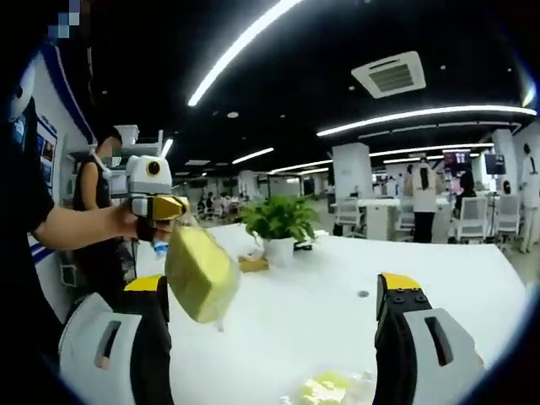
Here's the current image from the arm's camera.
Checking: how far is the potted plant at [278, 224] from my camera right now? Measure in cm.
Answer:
70.6 centimeters.
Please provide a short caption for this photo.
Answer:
Gripper's view of a white office table
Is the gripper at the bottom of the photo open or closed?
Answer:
It is open.
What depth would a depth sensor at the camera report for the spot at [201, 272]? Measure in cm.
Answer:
12.4 centimeters.
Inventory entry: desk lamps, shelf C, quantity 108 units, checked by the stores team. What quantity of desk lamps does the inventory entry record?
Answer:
108 units
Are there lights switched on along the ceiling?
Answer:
Yes, several bright lights are on along the ceiling.
